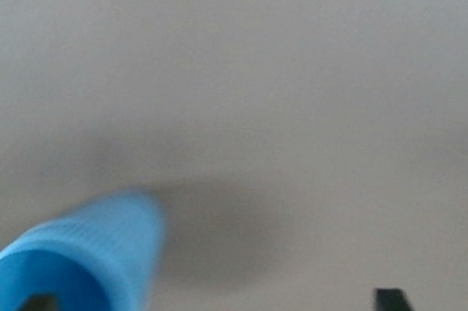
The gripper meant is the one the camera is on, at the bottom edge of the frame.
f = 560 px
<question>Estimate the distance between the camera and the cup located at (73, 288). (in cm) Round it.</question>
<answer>32 cm</answer>
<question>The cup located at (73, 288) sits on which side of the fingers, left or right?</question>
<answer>Left</answer>
